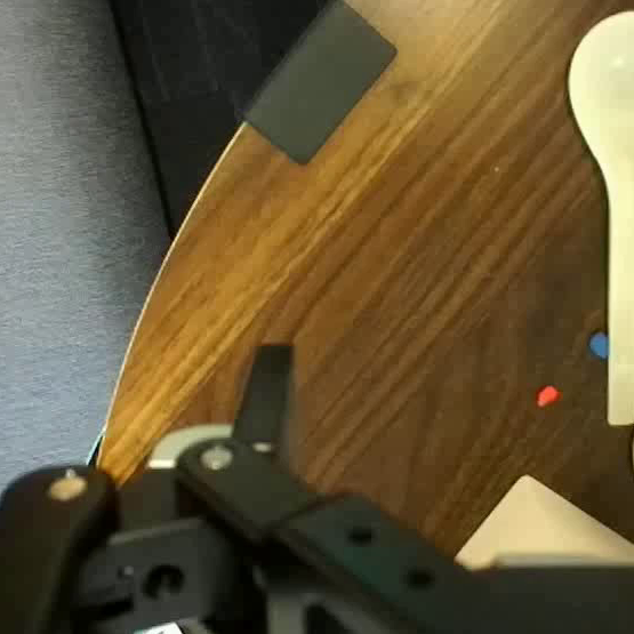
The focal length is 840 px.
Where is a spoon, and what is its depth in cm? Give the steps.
Location: (628, 65)
Endpoints: (627, 11), (627, 424)
Span in the image = 424 − 11 = 413 px
True span ≈ 14.7 cm
Depth = focal length × true span ÷ span in the image = 840 × 14.7 ÷ 413 = 29.9 cm
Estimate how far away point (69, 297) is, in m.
0.946
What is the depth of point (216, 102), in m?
1.290
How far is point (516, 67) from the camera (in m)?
0.279
